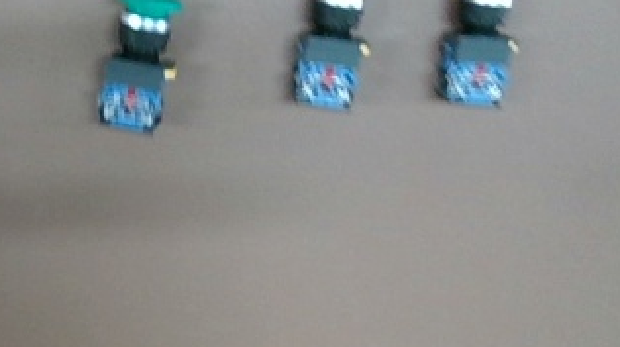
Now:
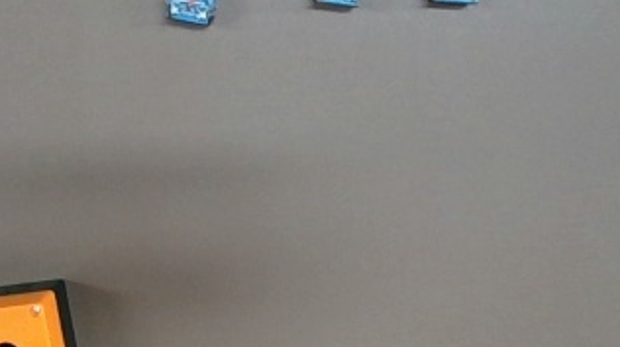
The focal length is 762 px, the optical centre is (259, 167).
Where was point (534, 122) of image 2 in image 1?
[557, 241]
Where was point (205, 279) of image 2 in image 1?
out of view
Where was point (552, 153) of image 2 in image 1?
[575, 277]
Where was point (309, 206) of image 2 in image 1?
[280, 342]
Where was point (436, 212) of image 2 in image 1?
[435, 346]
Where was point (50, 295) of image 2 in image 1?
out of view
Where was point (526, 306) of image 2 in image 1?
out of view
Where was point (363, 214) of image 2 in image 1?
out of view
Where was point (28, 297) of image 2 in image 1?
out of view
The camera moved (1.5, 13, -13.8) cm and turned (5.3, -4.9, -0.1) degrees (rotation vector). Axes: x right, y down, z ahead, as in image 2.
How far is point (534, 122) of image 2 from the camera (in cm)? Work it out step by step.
In image 1: (557, 241)
Lens distortion: small
Corrected for the turn = (557, 241) rotated by (-5.3, 4.9, 0.1) degrees = (640, 318)
Shift in y = 318 − 122 = 196 px
Pixels from centre = 318 − 167 = 151 px
Depth = (focal length × move down − pixels from centre × move ahead) / shift = (762 × 13 − 151 × (-13.8)) / 196 = (9906 − (-2083.8)) / 196 = 11989.8 / 196 = 61.2 cm
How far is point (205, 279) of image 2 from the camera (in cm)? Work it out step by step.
In image 1: out of view, so can't triangulate
Depth ≈ 64.0 cm
